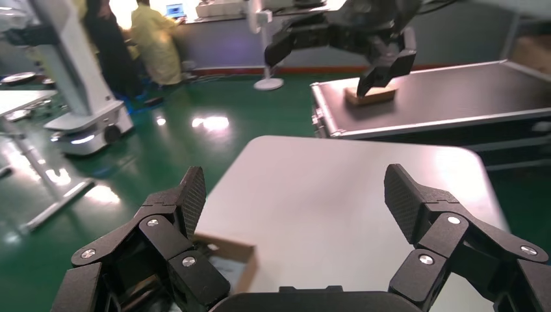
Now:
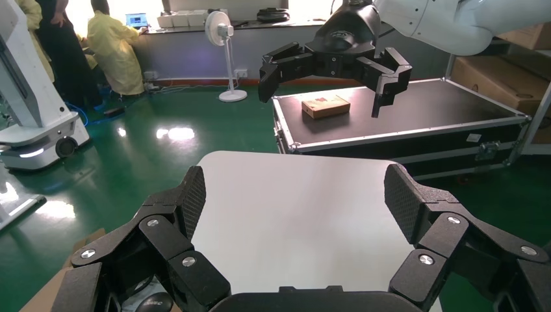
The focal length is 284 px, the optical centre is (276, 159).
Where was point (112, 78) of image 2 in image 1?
[152, 69]
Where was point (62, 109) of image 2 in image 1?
[108, 98]
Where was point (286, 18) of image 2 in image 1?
[323, 3]
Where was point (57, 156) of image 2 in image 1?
[104, 143]
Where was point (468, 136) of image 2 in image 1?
[535, 125]
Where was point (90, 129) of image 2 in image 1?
[133, 117]
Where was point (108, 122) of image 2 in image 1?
[148, 111]
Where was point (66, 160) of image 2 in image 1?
[112, 147]
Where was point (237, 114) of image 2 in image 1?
[272, 103]
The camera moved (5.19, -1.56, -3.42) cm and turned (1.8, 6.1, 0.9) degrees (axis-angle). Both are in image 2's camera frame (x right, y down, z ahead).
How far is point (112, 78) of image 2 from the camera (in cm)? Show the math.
Match in image 1: (152, 69)
Lens distortion: small
With the camera's turn undone = (152, 69) rotated by (-1.8, -6.1, -0.9) degrees = (114, 76)
Shift in x = 114 - 112 = 2 px, too small to triangulate
Depth by eye: about 348.7 cm
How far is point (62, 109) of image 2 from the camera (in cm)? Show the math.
Match in image 1: (108, 98)
Lens distortion: small
With the camera's turn undone = (108, 98) rotated by (-1.8, -6.1, -0.9) degrees = (65, 106)
Shift in x = 65 - 62 = 3 px, too small to triangulate
Depth by eye: about 249.2 cm
